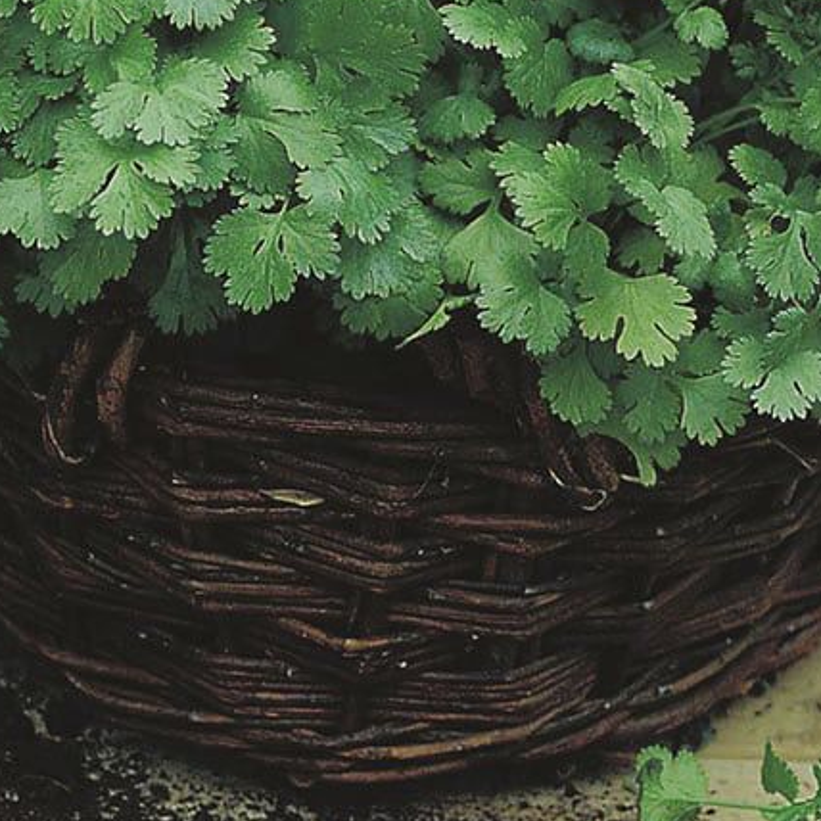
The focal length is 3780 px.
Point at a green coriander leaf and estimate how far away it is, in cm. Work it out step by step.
Location: (267, 254)
Opposite edges: (208, 269), (332, 236)
Size in pixels = sqrt((332 - 208)^2 + (269 - 236)^2) = 128 px
Real size ≈ 3.1 cm
Depth = focal length * real size / size in pixels = 3780 * 3.1 / 128 = 91.5 cm
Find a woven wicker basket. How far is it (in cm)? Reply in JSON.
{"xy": [369, 557], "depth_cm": 97.0}
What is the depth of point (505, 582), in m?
0.989
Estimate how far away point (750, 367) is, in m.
0.942
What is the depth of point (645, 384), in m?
0.945
